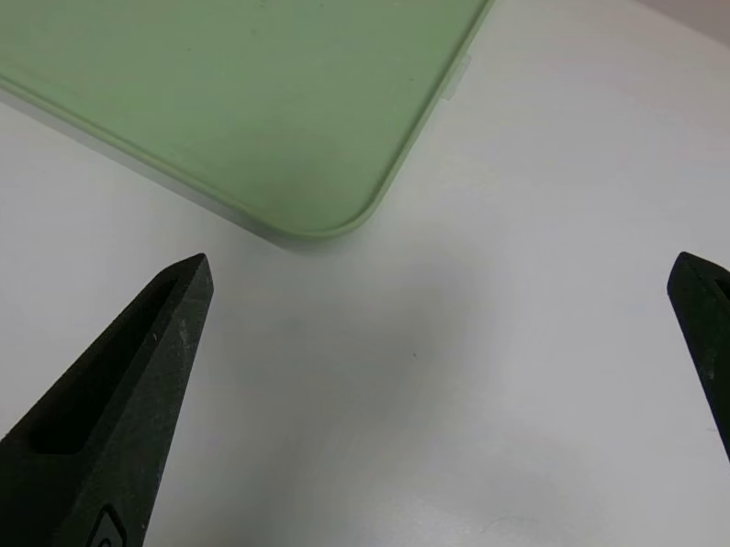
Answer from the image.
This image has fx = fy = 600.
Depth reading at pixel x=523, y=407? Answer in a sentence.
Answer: Along the camera's viewing axis, pixel x=523, y=407 is 0.266 metres out.
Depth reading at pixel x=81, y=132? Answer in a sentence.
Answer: Along the camera's viewing axis, pixel x=81, y=132 is 0.292 metres out.
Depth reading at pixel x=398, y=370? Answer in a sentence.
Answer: Along the camera's viewing axis, pixel x=398, y=370 is 0.268 metres out.
